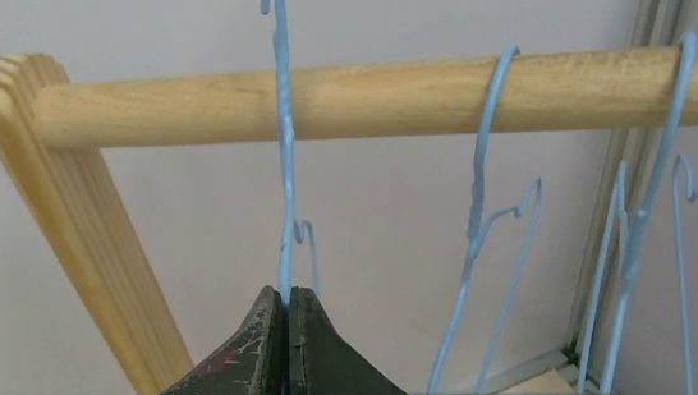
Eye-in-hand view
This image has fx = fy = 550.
**Taking depth into account, what's the distance between the wooden rack rod at (430, 97) and the point at (225, 279)? A rough figure will do.**
Approximately 37 centimeters.

**Is the wooden rack rod at (430, 97) located more distant from the camera compared to the point at (143, 219)? Write 1 for yes and 0 for no.**
0

**How far is the point at (379, 155) from the point at (143, 219)? A rough figure will do.**
~22 centimeters

**Give me the range from the camera to the point at (225, 279). A rough figure will do.**
52 centimeters from the camera.

**From where the camera sits, does the point at (348, 114) lie nearer than the point at (116, 228)? Write 1 for yes and 0 for no.**
1

